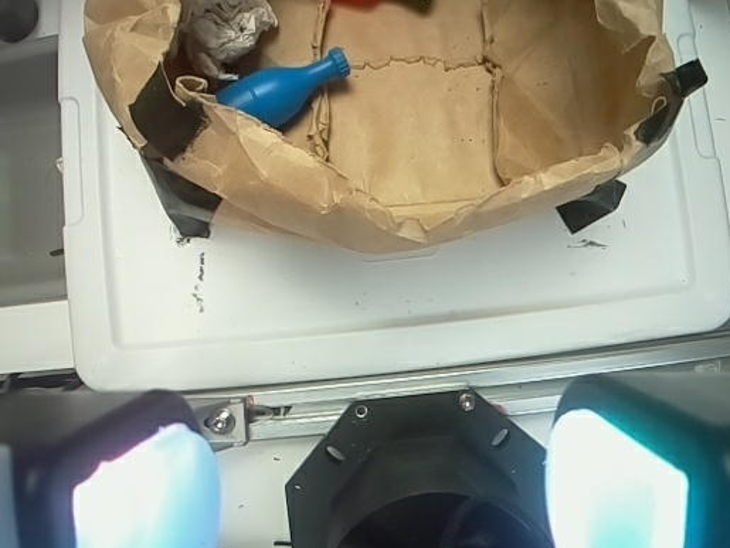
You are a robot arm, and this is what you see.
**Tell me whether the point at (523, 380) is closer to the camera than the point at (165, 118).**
No

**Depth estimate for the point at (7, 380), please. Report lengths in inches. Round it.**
12

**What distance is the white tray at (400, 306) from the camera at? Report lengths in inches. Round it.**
11

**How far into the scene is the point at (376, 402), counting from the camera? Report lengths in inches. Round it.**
11

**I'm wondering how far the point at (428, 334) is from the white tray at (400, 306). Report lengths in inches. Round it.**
1

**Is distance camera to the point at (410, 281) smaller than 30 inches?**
Yes

